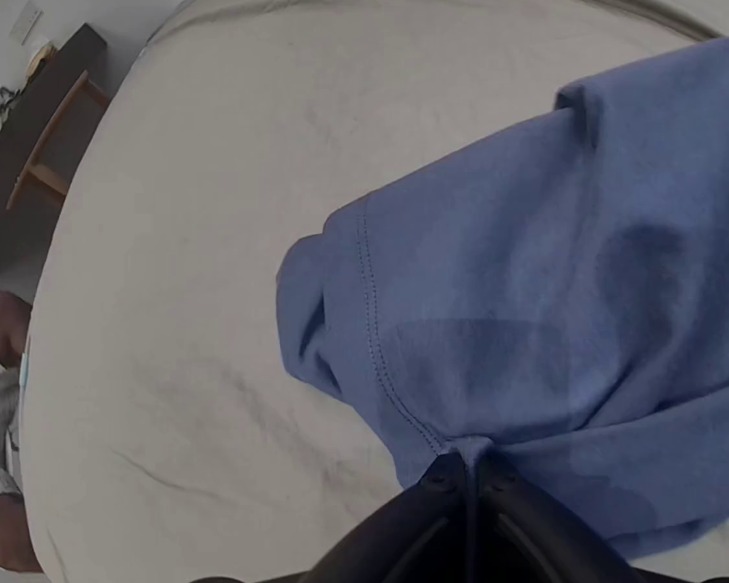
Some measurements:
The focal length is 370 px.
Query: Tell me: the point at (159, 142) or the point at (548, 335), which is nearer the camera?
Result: point at (548, 335)
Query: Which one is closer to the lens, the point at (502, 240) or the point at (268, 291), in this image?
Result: point at (502, 240)
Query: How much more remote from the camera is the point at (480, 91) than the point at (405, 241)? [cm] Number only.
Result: 2.5
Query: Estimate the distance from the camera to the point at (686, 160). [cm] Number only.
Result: 7.9
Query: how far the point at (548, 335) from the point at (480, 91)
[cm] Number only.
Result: 11.4
